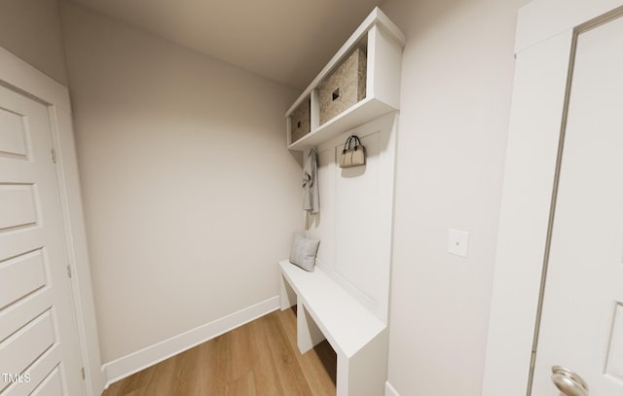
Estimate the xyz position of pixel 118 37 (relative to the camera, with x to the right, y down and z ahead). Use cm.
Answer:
(-145, -121, 135)

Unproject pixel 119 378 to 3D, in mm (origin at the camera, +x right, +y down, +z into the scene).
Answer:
(-1532, 1435, 1431)

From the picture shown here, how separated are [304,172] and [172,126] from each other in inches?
51.2

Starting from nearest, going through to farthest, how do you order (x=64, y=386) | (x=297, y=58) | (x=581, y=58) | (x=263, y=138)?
(x=581, y=58) < (x=64, y=386) < (x=297, y=58) < (x=263, y=138)

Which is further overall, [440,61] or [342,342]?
[342,342]

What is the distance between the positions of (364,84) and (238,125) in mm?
1306

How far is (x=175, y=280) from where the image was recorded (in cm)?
165

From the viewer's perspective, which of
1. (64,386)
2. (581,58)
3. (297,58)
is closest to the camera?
(581,58)

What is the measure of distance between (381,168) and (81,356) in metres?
2.37

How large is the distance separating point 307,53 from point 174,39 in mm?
1114

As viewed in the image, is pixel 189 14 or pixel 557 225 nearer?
pixel 557 225

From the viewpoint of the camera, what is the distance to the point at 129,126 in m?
1.40

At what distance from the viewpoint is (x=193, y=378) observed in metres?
1.44

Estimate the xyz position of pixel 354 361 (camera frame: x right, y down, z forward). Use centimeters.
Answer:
(25, 96, 105)

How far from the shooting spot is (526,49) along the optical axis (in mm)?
644

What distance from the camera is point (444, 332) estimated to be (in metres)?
0.95

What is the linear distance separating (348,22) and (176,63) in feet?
4.77

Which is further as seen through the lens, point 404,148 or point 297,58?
point 297,58

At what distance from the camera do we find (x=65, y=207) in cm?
113

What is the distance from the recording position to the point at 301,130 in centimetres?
185

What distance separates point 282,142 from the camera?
213 centimetres

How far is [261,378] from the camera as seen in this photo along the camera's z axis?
4.68 ft

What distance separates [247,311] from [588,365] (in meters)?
2.28
